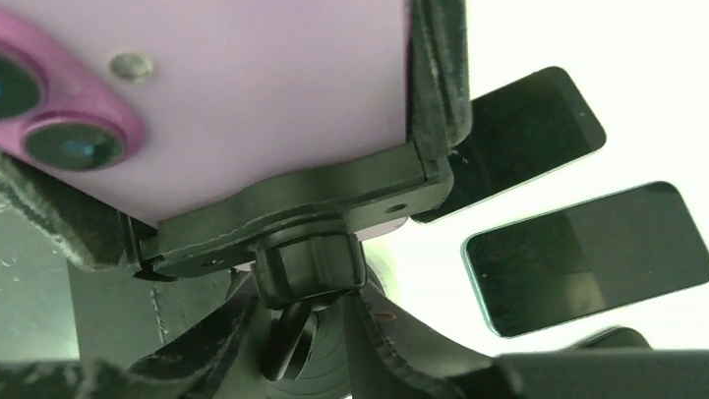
Input: Moving the purple phone near [170, 90] only sideways to close the gap with the black phone near [607, 253], does it go left or right?
Output: Right.
Input: If the purple phone near [170, 90] were pushed toward the right edge of the photo, would it get horizontally farther from the black phone near [607, 253]?
Output: No.
